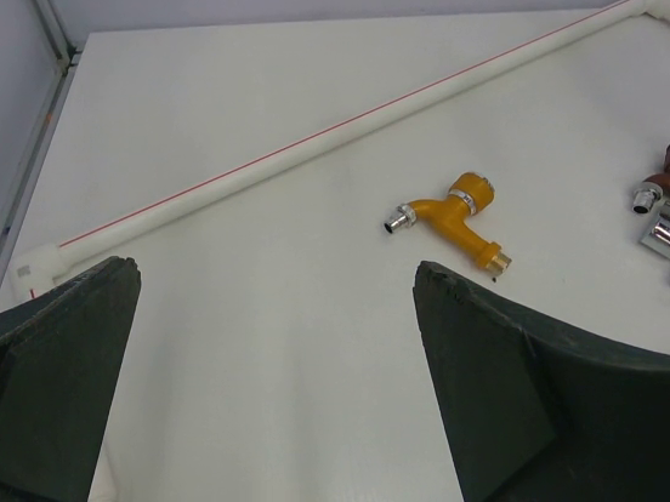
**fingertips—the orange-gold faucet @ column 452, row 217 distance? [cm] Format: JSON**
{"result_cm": 34.0}

